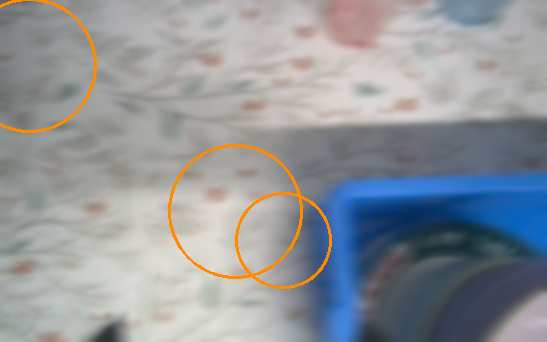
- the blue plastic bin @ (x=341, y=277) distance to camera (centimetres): 17.2
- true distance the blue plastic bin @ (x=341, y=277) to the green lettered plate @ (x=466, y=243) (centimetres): 14.2
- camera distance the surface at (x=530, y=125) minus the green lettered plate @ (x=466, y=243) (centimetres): 9.1
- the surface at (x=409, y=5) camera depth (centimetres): 36.1
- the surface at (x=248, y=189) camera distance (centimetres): 27.7
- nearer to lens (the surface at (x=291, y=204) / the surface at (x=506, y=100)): surface at (x=291, y=204)
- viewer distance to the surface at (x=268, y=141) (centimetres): 29.4
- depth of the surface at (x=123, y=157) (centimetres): 26.6
